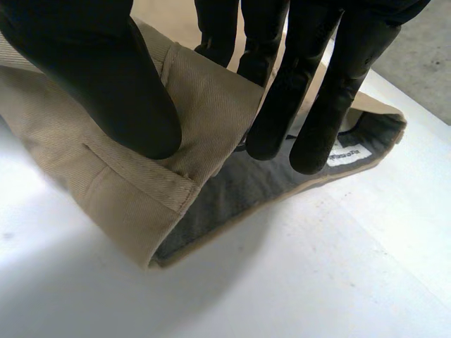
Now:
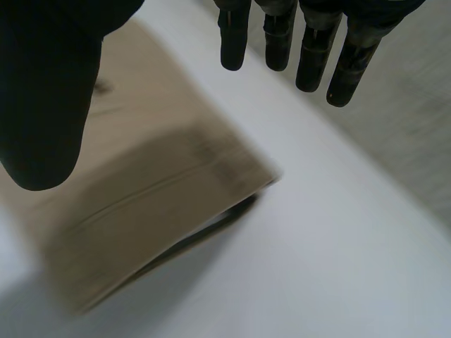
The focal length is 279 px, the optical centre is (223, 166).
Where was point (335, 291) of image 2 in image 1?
out of view
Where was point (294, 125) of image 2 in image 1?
[428, 116]
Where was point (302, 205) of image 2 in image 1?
[444, 198]
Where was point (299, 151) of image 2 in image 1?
[436, 142]
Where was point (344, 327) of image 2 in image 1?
out of view
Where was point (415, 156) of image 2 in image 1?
out of view
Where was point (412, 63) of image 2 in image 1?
out of view
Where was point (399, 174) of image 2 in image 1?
out of view
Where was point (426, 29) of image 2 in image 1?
out of view
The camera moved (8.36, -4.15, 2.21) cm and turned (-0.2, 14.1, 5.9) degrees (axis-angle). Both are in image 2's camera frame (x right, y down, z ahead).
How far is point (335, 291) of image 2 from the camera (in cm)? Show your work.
Match in image 1: out of view, so can't triangulate
Depth ≈ 35.4 cm
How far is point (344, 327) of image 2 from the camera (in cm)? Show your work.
Match in image 1: out of view, so can't triangulate
Depth ≈ 33.2 cm
